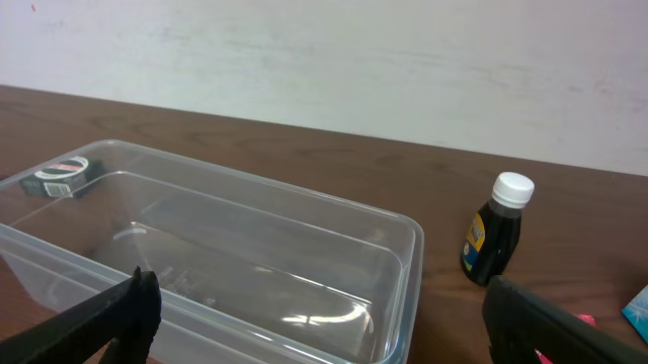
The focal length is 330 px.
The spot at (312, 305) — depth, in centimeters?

29.0

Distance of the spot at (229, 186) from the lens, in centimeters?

27.9

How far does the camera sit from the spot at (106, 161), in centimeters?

29.5

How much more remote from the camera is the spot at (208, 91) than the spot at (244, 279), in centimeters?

31.9

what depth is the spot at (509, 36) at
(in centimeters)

47.8

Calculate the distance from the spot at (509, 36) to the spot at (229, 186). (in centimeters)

46.1

